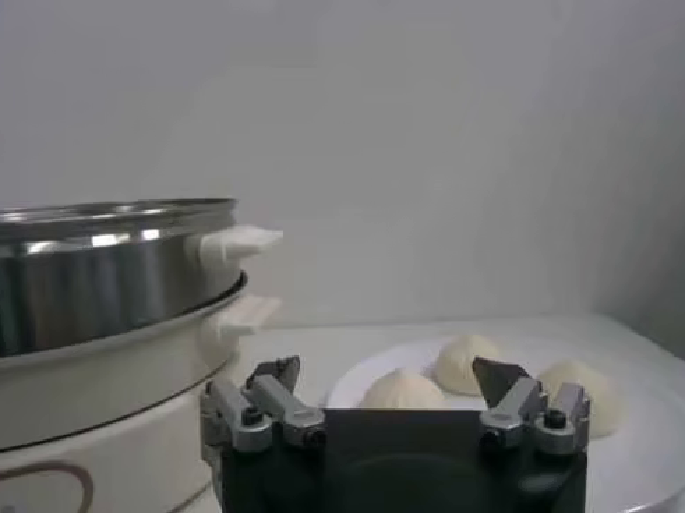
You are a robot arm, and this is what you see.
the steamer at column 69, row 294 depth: 271 millimetres.
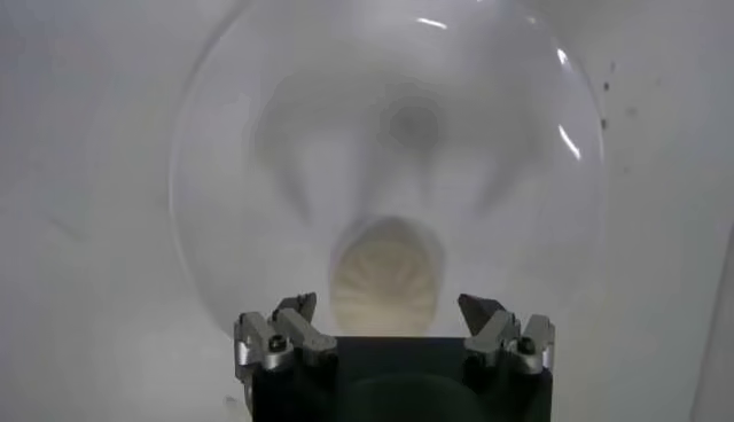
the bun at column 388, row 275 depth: 293 millimetres.
